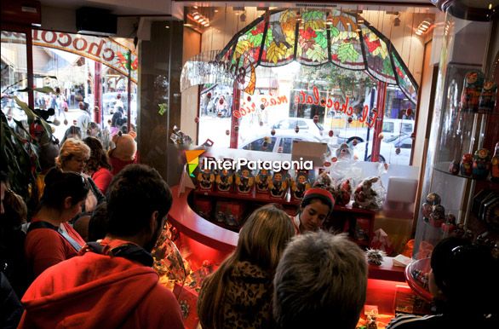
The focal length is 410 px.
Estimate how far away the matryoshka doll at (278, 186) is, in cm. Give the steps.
Endpoints: (279, 171), (280, 198)
True span ≈ 33.8 cm
Span in the image = √((280 - 279)² + (198 - 171)²) = 27 px
Depth = focal length · true span / span in the image = 410 · 33.8 / 27 = 513.3 cm
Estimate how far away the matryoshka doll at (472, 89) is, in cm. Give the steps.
Endpoints: (475, 70), (469, 112)
True span ≈ 21.8 cm
Span in the image = √((475 - 469)² + (112 - 70)²) = 42 px
Depth = focal length · true span / span in the image = 410 · 21.8 / 42 = 212.8 cm
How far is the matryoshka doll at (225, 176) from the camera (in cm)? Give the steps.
Endpoints: (224, 164), (224, 192)
True span ≈ 34.9 cm
Span in the image = 192 - 164 = 28 px
Depth = focal length · true span / span in the image = 410 · 34.9 / 28 = 511.0 cm
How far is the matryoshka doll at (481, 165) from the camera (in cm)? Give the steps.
Endpoints: (482, 147), (479, 179)
True span ≈ 15.5 cm
Span in the image = √((482 - 479)² + (179 - 147)²) = 32 px
Depth = focal length · true span / span in the image = 410 · 15.5 / 32 = 198.6 cm
